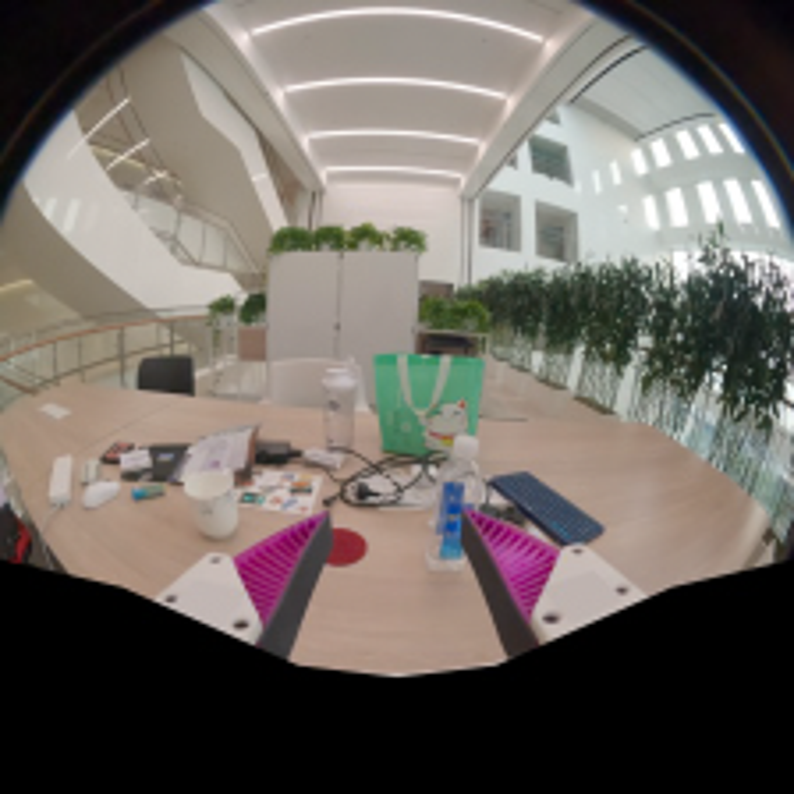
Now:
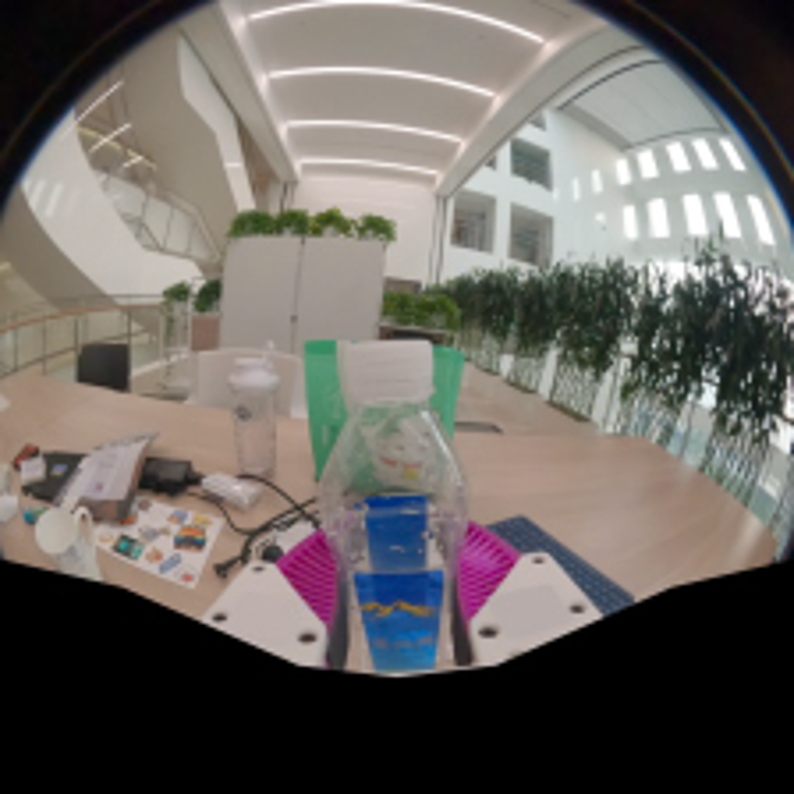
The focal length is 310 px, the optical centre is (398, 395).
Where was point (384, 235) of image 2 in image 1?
[416, 246]
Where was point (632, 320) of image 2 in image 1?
[648, 316]
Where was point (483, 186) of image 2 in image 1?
[507, 185]
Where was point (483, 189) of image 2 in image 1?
[507, 188]
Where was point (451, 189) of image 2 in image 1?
[476, 191]
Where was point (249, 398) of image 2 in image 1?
[339, 395]
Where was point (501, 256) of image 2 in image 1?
[529, 255]
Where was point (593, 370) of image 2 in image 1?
[614, 365]
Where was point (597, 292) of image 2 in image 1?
[614, 291]
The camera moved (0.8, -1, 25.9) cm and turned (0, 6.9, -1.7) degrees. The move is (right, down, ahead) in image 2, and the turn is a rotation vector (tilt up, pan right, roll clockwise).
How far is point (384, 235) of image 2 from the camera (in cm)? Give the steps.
Same point in image 1: (416, 246)
Lens distortion: too large to triangulate
Depth by eye ≈ 260.6 cm
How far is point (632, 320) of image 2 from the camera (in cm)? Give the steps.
Same point in image 1: (648, 316)
Lens distortion: too large to triangulate
Depth by eye ≈ 196.6 cm
